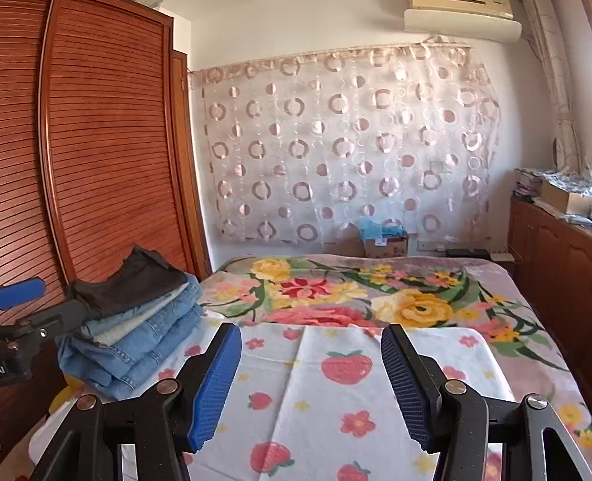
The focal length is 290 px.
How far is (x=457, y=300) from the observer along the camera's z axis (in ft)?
3.386

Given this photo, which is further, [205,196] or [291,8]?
[205,196]

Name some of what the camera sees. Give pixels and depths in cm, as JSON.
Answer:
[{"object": "sheet", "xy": [313, 406], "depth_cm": 34.7}]

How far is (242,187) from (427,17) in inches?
72.06

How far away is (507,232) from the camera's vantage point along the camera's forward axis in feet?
5.898

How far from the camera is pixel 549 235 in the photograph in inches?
49.38

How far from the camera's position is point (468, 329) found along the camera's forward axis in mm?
449

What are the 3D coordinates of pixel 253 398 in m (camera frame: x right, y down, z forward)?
(-0.061, 0.217, 0.373)

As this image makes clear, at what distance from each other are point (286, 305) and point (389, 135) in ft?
4.517

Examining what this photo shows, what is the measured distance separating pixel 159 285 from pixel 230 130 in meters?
1.909

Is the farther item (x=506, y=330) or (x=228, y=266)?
(x=228, y=266)

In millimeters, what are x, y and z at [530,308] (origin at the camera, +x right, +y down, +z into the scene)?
(903, 252, 883)

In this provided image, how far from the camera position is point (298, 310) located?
3.649ft

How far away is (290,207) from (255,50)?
4.145ft

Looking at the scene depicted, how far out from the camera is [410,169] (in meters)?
1.912

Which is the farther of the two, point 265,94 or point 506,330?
point 265,94

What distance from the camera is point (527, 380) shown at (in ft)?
1.862

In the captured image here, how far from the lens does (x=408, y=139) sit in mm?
1856
